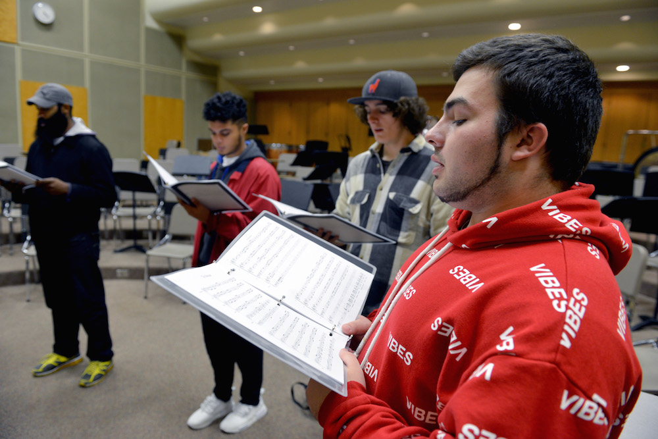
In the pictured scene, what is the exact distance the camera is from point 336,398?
0.70 metres

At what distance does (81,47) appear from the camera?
9.97 meters

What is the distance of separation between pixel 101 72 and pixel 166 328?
9.61m

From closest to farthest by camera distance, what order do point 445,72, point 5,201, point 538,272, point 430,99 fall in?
point 538,272
point 5,201
point 445,72
point 430,99

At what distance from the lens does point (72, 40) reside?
9789 mm

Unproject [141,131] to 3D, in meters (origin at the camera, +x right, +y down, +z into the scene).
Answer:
(-5.28, -2.46, 11.49)

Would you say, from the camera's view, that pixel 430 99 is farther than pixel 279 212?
Yes

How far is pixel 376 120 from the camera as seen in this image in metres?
1.71

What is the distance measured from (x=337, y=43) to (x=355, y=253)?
32.0 feet

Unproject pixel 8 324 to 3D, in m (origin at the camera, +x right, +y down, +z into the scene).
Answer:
(-2.50, 0.82, 3.19)

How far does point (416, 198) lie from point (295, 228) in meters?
0.74

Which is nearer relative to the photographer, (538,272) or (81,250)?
(538,272)

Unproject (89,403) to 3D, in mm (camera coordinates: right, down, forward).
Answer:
(-1330, 1018, 2268)

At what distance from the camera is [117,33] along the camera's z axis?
10.4 meters

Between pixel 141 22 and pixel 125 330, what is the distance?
33.8 feet

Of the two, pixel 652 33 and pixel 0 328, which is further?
pixel 652 33

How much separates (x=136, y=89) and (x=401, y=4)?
739 centimetres

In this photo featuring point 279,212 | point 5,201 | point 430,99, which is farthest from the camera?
point 430,99

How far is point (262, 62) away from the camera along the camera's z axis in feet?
40.4

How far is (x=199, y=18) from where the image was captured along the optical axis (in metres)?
10.6

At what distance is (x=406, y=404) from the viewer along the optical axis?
666 mm

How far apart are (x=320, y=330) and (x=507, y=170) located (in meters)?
0.43

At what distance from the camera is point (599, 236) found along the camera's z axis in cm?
58
